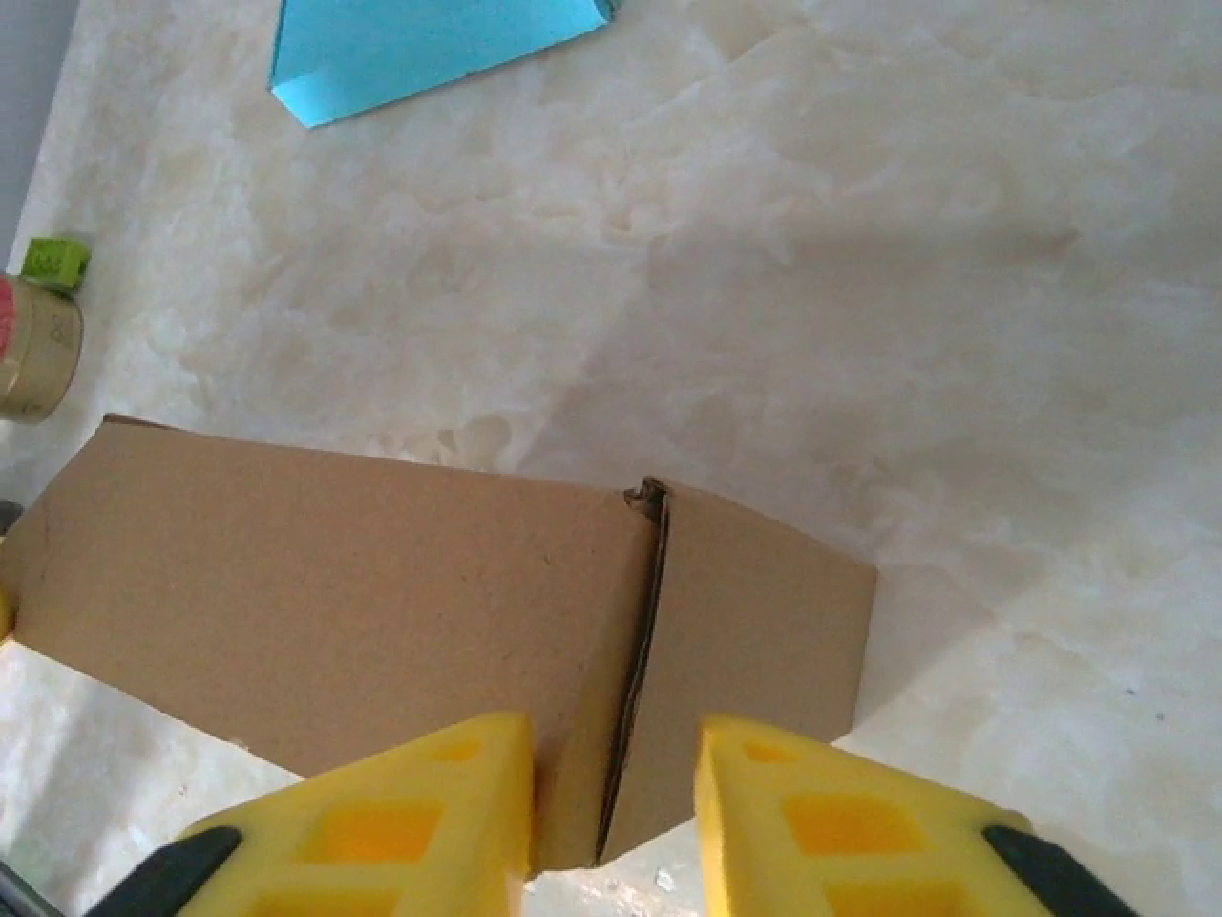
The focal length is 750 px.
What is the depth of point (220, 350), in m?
0.421
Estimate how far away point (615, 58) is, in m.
0.318
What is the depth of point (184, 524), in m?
0.155
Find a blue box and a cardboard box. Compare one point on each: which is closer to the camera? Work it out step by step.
Blue box: at (350, 56), depth ≈ 36.3 cm
Cardboard box: at (316, 606), depth ≈ 12.8 cm
Comparison: 12.8 < 36.3
Answer: cardboard box
